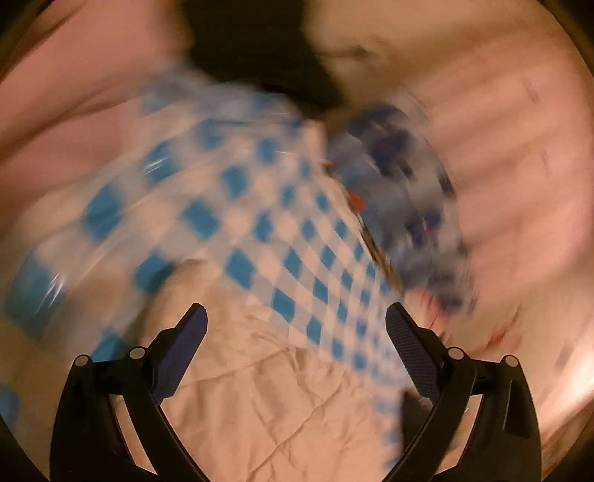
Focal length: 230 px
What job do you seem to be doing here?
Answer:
I seem to be handling or sorting a pile of clothes or cloths.
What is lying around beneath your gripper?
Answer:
There are loose, overlapping fabrics in several colours and patterns.
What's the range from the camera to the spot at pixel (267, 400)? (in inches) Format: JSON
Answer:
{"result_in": 9.3}
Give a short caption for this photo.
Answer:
Gripper over a jumble of patterned fabrics
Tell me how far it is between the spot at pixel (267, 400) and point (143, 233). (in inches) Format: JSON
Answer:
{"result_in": 9.6}
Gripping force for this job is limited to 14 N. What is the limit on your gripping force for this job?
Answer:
The gripping force is limited to 14 N.
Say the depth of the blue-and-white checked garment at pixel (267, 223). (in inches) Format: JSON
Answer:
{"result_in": 17.3}
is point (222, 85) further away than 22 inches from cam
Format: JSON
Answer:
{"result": false}
